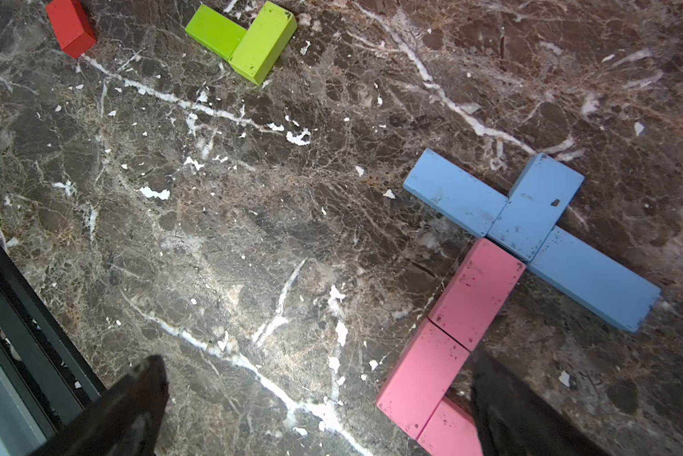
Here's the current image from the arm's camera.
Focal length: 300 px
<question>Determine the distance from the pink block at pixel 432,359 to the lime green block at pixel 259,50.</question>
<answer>roughly 0.248 m</answer>
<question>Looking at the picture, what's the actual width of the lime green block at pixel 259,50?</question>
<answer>roughly 0.033 m</answer>
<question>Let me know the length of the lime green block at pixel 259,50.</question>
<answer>roughly 0.062 m</answer>
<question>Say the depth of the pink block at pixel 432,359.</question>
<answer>roughly 0.188 m</answer>
